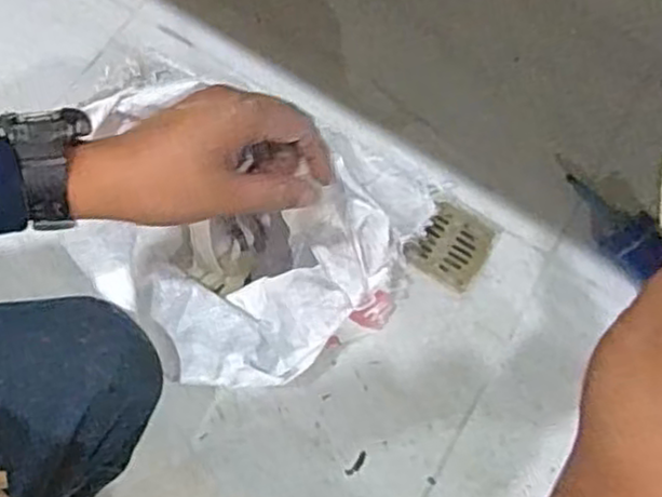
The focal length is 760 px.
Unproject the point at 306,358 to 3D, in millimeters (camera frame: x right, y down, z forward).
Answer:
(-23, 95, 657)

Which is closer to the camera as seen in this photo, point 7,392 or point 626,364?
point 626,364

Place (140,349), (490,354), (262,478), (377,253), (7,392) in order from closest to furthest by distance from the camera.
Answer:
(7,392) → (140,349) → (377,253) → (262,478) → (490,354)

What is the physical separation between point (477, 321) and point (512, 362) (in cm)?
5.8

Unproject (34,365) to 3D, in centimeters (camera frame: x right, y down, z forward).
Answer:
(-21.1, 8.3, 51.5)

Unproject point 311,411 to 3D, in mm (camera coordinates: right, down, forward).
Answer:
(-23, 177, 827)

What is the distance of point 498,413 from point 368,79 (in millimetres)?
449

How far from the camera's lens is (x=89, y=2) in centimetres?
96.5

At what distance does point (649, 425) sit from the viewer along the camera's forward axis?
0.903 feet

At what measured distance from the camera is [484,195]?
96.1 cm

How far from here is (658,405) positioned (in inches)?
10.90

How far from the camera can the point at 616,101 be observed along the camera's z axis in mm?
980

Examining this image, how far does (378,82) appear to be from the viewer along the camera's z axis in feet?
3.322

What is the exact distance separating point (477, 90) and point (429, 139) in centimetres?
9.4

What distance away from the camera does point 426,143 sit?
38.56 inches

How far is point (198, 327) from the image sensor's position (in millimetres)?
686

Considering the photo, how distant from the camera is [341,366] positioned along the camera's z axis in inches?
33.55

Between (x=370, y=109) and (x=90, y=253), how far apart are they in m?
0.483

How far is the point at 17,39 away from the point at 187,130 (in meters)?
0.625

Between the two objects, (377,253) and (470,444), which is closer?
(377,253)

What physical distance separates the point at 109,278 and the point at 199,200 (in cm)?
22.8

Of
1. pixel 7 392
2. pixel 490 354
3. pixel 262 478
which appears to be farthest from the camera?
pixel 490 354
